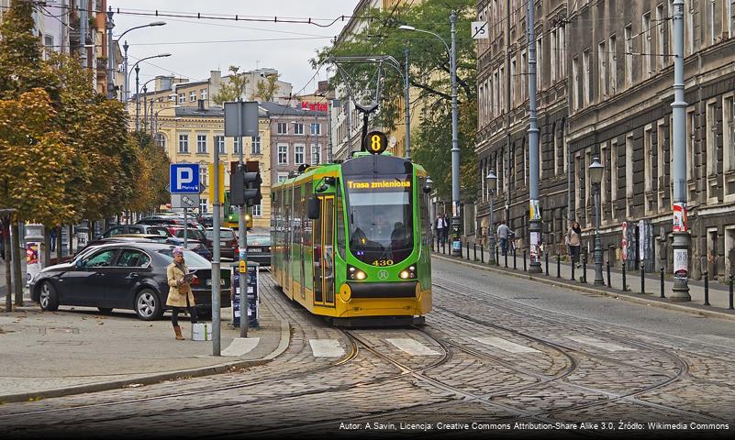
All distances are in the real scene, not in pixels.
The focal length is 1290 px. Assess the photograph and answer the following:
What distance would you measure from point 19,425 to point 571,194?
46.4m

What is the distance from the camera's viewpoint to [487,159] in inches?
2955

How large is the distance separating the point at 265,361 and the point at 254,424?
22.2 ft

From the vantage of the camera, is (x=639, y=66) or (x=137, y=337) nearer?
(x=137, y=337)

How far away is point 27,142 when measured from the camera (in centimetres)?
2700

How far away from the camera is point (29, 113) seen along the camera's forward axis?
26.7 meters

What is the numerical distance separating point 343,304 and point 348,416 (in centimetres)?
1182

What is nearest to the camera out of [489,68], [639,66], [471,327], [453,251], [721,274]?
[471,327]

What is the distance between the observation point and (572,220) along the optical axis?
56.2 meters

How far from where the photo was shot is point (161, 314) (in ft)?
86.8

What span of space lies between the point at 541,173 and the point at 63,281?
3803 cm

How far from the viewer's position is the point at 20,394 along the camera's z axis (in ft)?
44.5

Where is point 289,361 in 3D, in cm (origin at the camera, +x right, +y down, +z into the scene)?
(-112, 204, 1856)

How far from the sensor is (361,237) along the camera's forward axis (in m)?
23.9

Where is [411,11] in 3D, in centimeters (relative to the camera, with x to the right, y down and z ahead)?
(268, -1268, 7850)

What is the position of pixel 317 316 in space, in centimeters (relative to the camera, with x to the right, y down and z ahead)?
(-107, 209, 2795)

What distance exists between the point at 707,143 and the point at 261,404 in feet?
95.1

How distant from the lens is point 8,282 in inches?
1060

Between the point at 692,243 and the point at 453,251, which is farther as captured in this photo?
the point at 453,251

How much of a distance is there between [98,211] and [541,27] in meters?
25.8

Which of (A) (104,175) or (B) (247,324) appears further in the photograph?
(A) (104,175)

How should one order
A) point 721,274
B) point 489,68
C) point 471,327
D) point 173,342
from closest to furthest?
1. point 173,342
2. point 471,327
3. point 721,274
4. point 489,68

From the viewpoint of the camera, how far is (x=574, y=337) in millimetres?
22469
